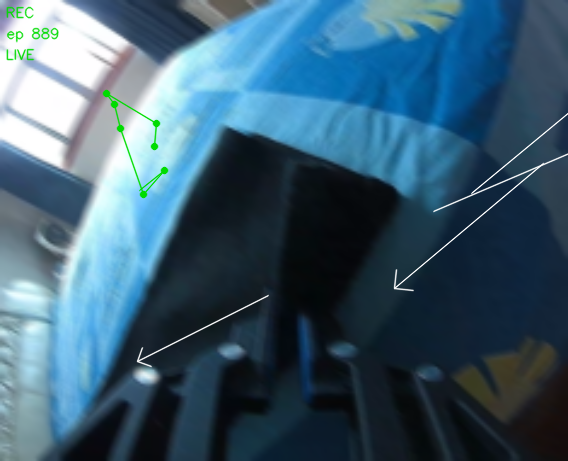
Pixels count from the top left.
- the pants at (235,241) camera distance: 16.0 cm.
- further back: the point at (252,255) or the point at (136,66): The point at (136,66).
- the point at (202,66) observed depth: 50.3 cm.
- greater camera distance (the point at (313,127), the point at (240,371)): The point at (313,127).
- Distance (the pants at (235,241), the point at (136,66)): 320.5 cm.
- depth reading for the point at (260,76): 25.5 cm.
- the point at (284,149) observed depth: 15.7 cm.
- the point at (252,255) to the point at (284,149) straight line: 6.3 cm.
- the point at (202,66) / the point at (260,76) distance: 35.0 cm.
